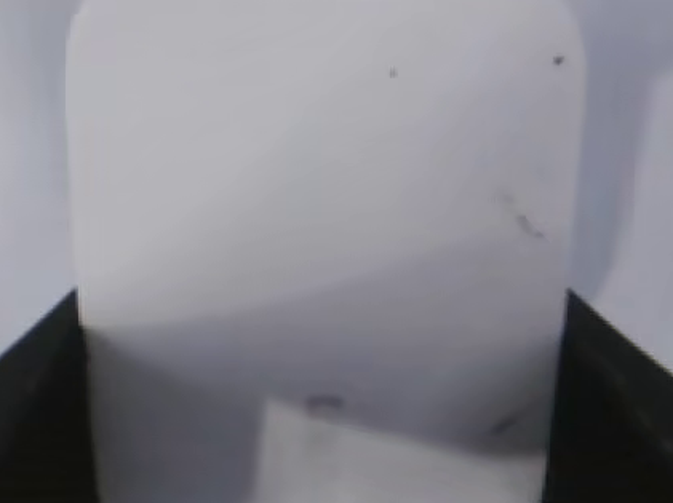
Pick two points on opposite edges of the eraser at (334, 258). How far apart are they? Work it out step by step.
Real size ≈ 6.1 cm
Opposite edges: (74, 258), (569, 258)
Size in the image = 569 − 74 = 495 px
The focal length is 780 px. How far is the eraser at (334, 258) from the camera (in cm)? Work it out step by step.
Depth = focal length × real size / size in the image = 780 × 6.1 / 495 = 9.6 cm
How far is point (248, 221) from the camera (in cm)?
9.6
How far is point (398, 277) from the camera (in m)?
0.097
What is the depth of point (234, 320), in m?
0.098
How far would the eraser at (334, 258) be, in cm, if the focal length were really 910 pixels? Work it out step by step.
Depth = focal length × real size / size in the image = 910 × 6.1 / 495 = 11.2 cm
